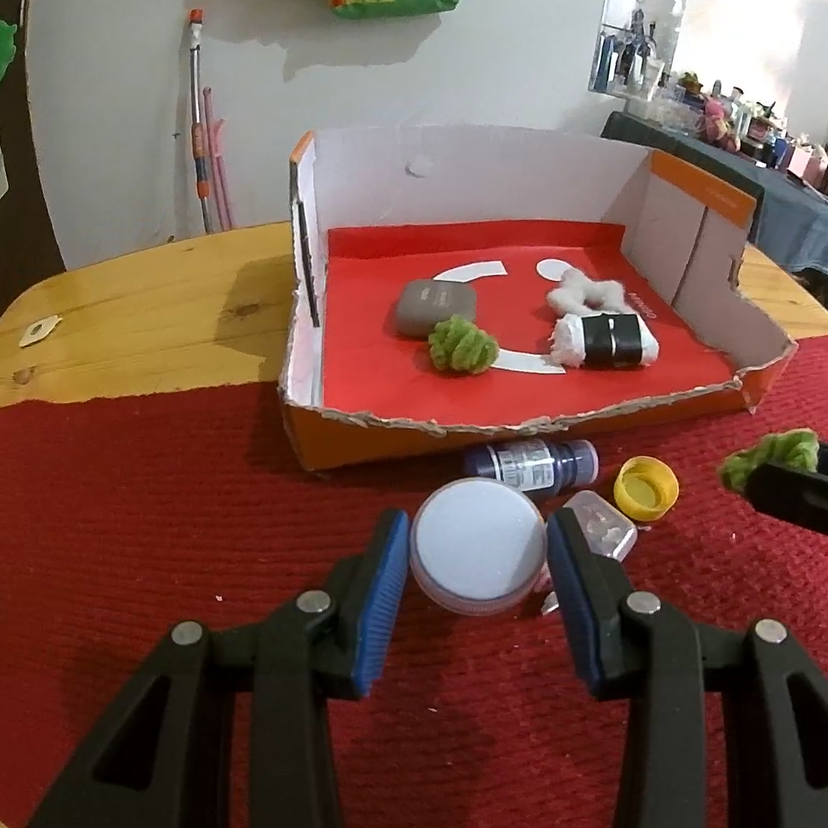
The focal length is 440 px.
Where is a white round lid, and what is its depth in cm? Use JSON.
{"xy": [478, 534], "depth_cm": 11.5}
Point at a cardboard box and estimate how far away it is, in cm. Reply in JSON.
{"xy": [395, 204], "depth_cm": 30.5}
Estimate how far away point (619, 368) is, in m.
0.26
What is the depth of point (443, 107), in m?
1.04
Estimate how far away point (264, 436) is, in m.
0.20
